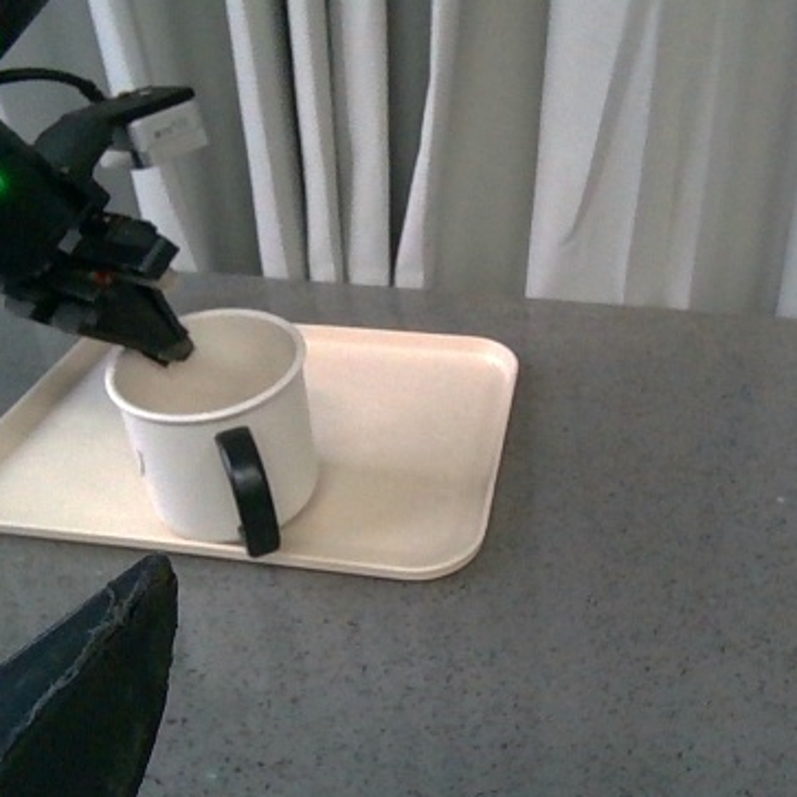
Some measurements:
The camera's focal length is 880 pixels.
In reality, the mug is 9 cm wide.
